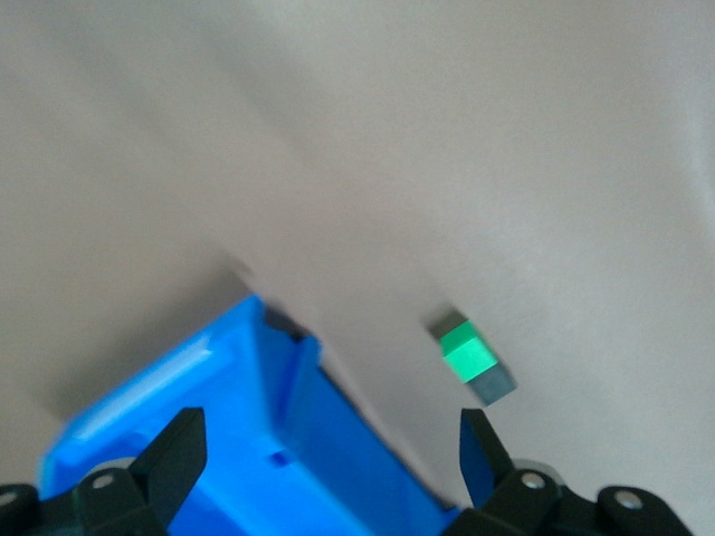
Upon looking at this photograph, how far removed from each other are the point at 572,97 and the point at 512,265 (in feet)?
0.468

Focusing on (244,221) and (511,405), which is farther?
(511,405)

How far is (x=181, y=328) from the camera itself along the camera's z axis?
422 millimetres

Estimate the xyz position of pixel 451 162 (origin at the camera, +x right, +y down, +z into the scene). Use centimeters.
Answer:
(7.5, -9.1, 35.6)

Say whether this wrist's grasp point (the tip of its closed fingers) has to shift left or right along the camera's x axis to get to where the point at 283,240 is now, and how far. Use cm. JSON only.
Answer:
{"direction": "left", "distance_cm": 5.8}

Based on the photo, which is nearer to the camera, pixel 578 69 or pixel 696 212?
pixel 578 69

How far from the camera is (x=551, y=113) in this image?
34.0cm

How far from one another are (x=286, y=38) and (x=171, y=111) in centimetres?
11.1

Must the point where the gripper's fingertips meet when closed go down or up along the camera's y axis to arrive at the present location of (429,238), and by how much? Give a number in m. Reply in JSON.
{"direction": "up", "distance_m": 0.092}

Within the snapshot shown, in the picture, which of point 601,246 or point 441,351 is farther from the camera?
point 441,351

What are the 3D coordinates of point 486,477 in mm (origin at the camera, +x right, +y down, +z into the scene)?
(35, 56, 118)

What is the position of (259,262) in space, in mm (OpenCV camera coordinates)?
(-92, -9, 394)

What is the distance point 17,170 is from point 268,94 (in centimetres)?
23.3

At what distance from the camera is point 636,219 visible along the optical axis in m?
0.366

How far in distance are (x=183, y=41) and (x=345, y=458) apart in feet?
1.152

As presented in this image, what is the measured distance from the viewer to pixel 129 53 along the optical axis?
1.103 ft

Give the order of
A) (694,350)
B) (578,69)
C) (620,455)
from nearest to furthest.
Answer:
(578,69)
(694,350)
(620,455)

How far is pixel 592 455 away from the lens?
45.5 cm

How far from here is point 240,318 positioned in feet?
1.087

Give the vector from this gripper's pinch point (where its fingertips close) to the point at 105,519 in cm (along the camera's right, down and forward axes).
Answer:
(-4.2, -1.1, -7.5)

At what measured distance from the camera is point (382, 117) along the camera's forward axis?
34.6 cm

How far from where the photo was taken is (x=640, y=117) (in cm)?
33.8

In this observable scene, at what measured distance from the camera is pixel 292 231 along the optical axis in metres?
0.383

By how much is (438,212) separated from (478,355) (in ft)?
0.419

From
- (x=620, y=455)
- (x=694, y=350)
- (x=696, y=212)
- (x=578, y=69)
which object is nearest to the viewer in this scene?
(x=578, y=69)

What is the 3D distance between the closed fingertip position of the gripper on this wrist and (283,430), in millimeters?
131

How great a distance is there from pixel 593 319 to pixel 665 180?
0.438 feet
